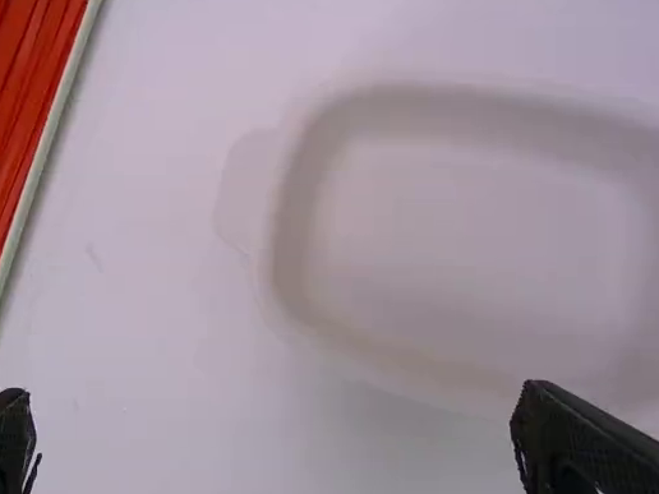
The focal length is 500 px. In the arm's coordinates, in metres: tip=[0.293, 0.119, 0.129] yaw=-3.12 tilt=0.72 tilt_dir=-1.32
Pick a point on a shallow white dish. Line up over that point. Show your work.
Shallow white dish: pixel (466, 243)
Spot straight below the gripper: (342, 377)
Error right in the image ≈ 0.065 m
Error up in the image ≈ 0.066 m
Image right, in the arm's axes = (cos(yaw), sin(yaw)) = (cos(-3.12), sin(-3.12)) = (-1.000, -0.022)
Image up, in the arm's axes = (-sin(yaw), cos(yaw)) = (0.022, -1.000)
Move = error right × image right + error up × image up = 0.065 × (-1.000, -0.022) + 0.066 × (0.022, -1.000) = (-0.064, -0.067) m
Target = tip + move = (0.293, 0.119) + (-0.064, -0.067) = (0.229, 0.052) m
Distance to move = √((-0.064)² + (-0.067)²) = 0.093 m
Lined up to begin with (within 0.02 m)? 0.093 ≥ 0.02, so no
